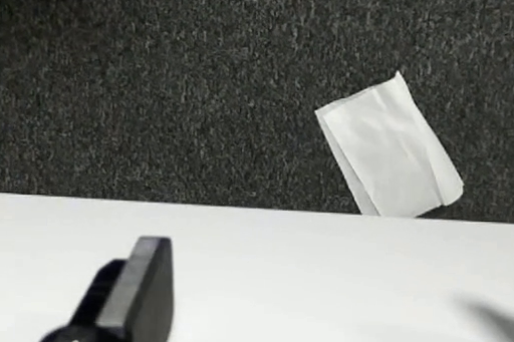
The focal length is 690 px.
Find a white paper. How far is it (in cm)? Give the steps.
Pixel: (405, 182)
Opposite edges: (344, 175), (433, 132)
Apparent span = sqrt((433 - 344)^2 + (175 - 132)^2) = 99 px
Actual span ≈ 13.8 cm
Depth = focal length * actual span / apparent span = 690 * 13.8 / 99 = 96.2 cm
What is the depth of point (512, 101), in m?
0.973
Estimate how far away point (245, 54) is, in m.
0.945
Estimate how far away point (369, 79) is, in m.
0.959
